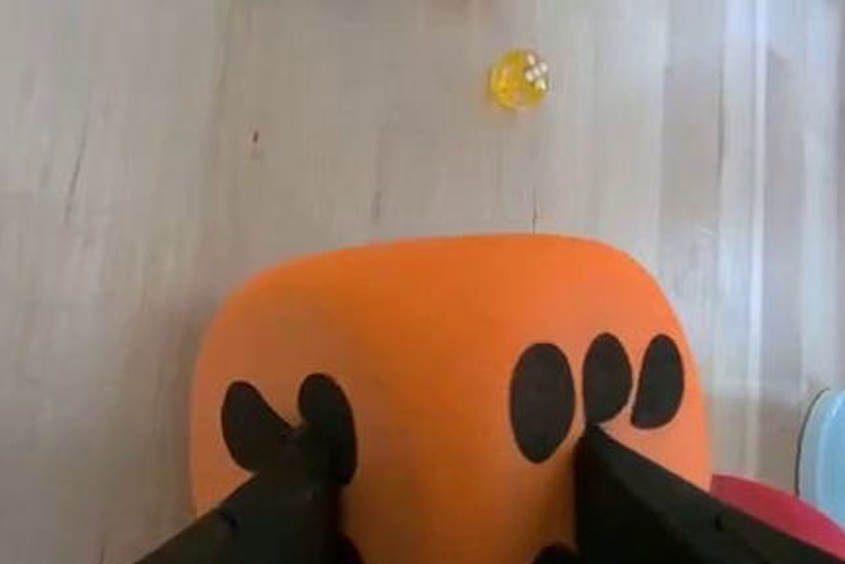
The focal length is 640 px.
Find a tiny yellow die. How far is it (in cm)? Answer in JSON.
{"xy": [520, 71], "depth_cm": 20.4}
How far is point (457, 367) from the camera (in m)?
0.09
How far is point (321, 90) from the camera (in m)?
0.17
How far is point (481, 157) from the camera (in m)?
0.20
